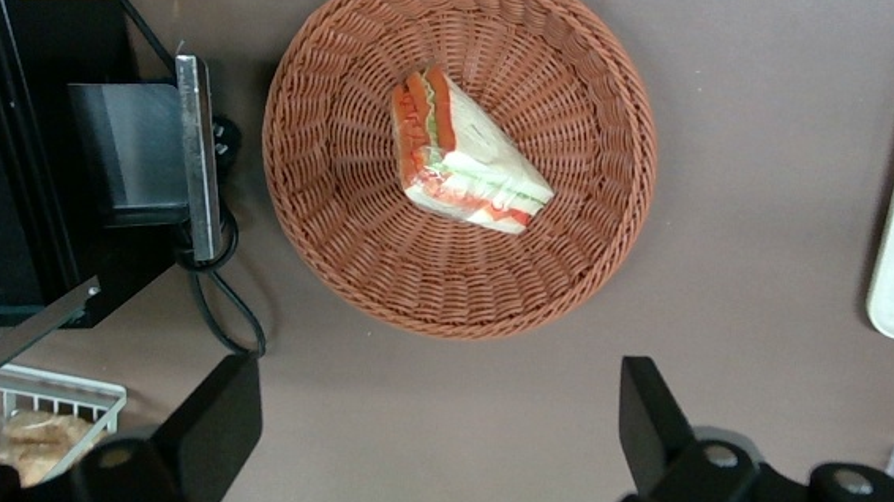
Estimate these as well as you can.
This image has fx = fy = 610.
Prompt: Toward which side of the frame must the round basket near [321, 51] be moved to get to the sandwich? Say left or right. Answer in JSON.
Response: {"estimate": "right"}

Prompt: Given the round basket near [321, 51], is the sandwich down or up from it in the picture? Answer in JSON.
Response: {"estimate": "down"}

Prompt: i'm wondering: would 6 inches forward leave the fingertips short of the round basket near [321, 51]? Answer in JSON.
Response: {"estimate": true}

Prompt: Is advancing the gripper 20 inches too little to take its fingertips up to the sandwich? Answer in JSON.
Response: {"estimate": false}

